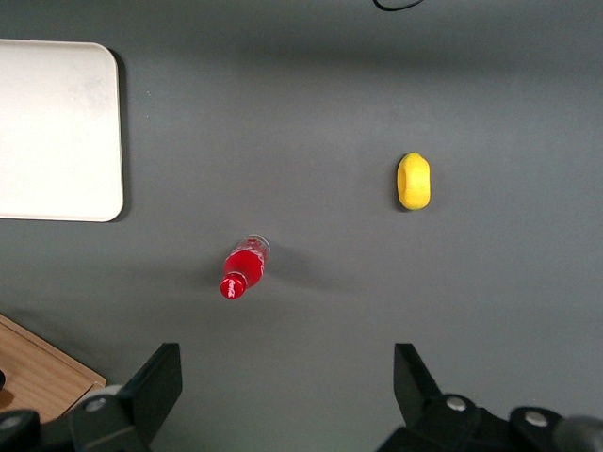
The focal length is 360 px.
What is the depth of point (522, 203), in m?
0.58
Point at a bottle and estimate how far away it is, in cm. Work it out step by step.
Position in the image: (243, 266)
Endpoints: (230, 255), (259, 280)
Size in pixels = √((259 − 230)² + (280 − 255)²) = 38 px
Real size ≈ 5.1 cm
Distance from the camera = focal length × real size ÷ size in pixels = 360 × 5.1 ÷ 38 = 48.3 cm
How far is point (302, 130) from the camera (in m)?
0.56
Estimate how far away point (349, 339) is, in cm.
62.0
